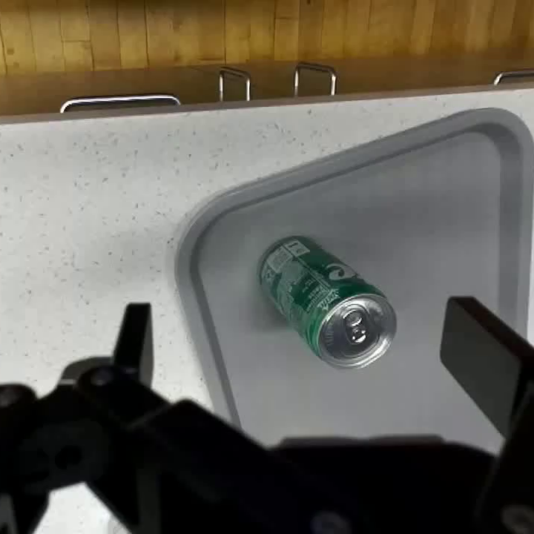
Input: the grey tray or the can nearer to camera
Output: the can
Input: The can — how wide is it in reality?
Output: 0.054 m
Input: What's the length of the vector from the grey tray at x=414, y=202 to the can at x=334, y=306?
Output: 0.164 m
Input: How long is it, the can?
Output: 0.113 m
